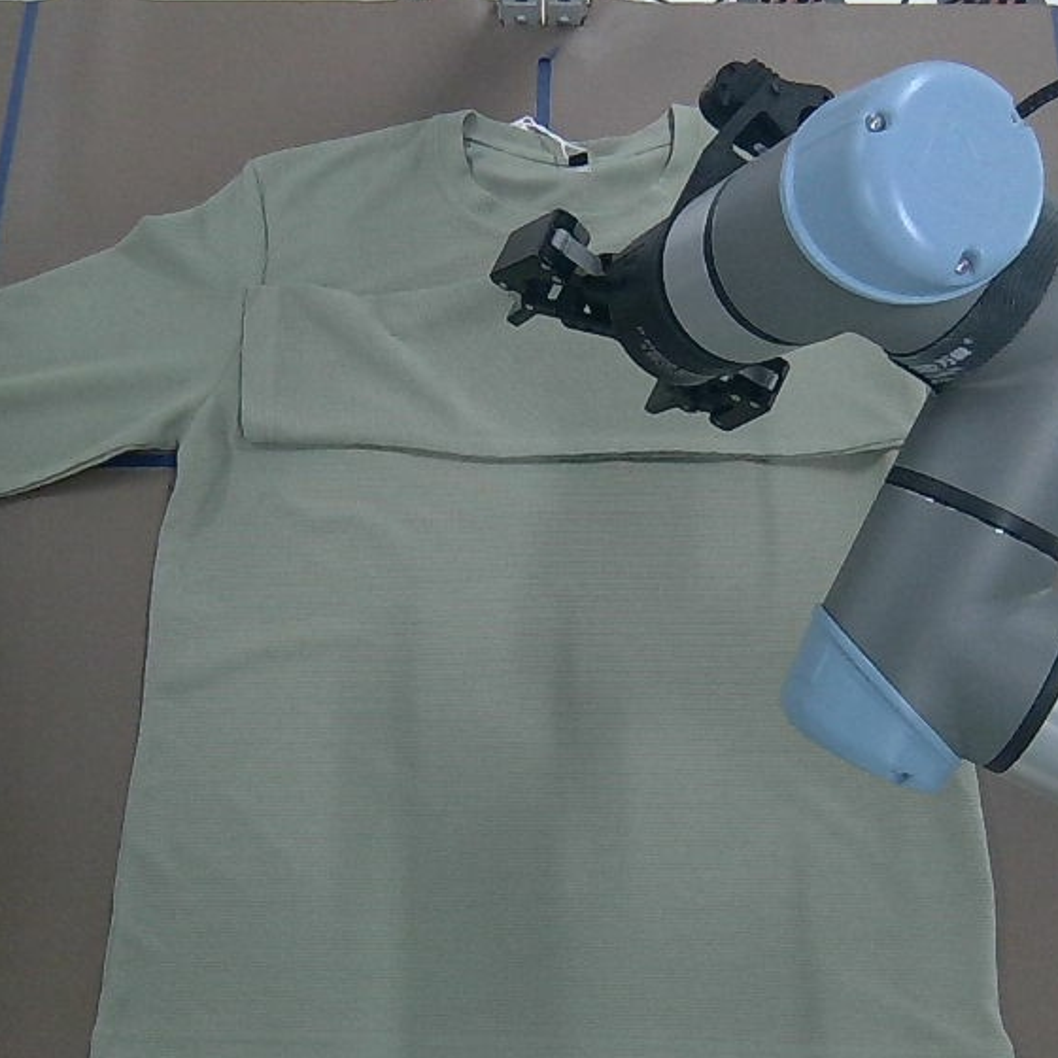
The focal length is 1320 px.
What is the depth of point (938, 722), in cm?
50.0
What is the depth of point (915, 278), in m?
0.440
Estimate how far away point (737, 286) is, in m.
0.509
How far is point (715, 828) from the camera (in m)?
0.810
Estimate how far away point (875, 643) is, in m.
0.499
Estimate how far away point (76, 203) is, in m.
0.969
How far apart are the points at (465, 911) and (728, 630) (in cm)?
24.4
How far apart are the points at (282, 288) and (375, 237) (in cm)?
7.9
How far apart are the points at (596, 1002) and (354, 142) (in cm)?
64.2
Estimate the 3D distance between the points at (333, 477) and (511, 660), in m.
0.179
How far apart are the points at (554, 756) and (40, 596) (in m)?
0.352
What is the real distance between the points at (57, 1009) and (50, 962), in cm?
2.9
